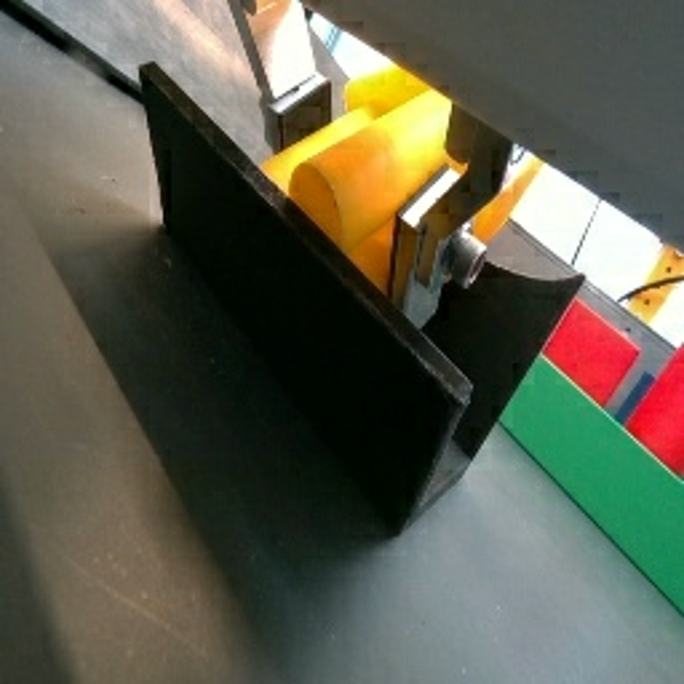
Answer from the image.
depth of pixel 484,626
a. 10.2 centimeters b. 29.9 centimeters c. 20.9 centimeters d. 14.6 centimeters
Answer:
a. 10.2 centimeters
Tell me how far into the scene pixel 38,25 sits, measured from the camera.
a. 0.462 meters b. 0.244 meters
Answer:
b. 0.244 meters
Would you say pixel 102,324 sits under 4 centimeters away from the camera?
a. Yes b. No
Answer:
b. No
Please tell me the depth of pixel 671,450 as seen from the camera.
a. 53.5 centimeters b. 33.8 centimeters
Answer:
b. 33.8 centimeters
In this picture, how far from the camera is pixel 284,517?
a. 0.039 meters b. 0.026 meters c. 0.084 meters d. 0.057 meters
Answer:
c. 0.084 meters
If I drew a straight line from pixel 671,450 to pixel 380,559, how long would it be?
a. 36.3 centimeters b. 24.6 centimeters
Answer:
a. 36.3 centimeters
